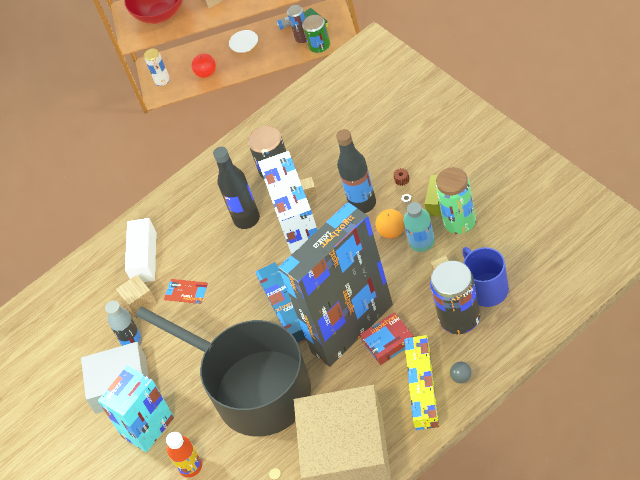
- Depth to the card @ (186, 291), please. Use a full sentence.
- The distance between the camera and the card @ (186, 291) comes out to 9.8 ft.
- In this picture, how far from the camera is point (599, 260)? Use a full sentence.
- From where the picture was taken, point (599, 260) is about 9.3 ft away.
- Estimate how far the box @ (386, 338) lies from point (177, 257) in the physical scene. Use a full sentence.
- Measured point to point, point (177, 257) and the box @ (386, 338) are 1.7 ft apart.
